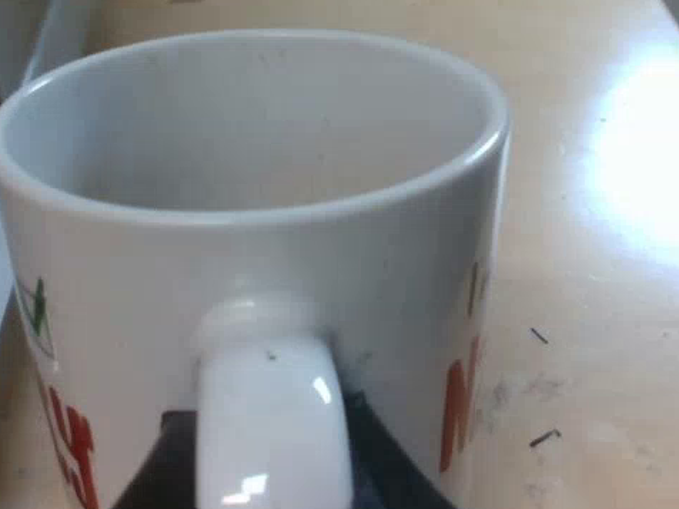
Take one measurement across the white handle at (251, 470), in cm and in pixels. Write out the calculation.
Actual size ≈ 1.6 cm
Opposite edges: (196, 473), (351, 466)
Size in the image = √((351 - 196)² + (473 - 466)²) = 155 px
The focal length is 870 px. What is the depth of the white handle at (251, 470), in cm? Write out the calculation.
Depth = focal length × actual size / size in the image = 870 × 1.6 / 155 = 9.0 cm
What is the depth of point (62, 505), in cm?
22.7
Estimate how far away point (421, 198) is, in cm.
12.1
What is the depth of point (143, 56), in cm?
16.8
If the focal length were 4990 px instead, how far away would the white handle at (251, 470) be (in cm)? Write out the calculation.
Depth = focal length × actual size / size in the image = 4990 × 1.6 / 155 = 51.5 cm
